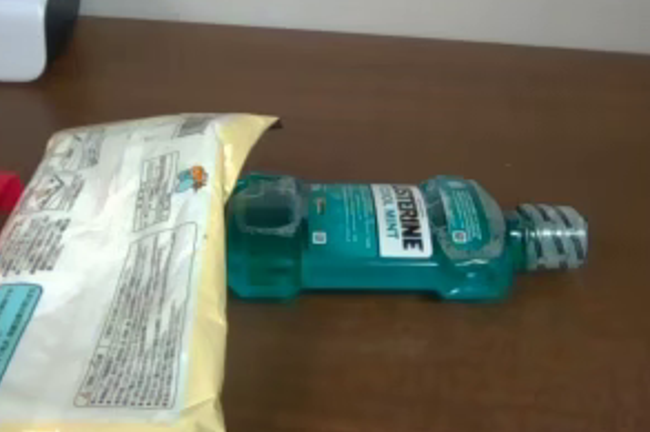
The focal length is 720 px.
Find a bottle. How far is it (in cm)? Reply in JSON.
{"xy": [393, 238], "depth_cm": 33.4}
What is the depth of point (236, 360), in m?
0.309
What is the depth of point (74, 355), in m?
0.266
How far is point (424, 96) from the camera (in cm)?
53.4
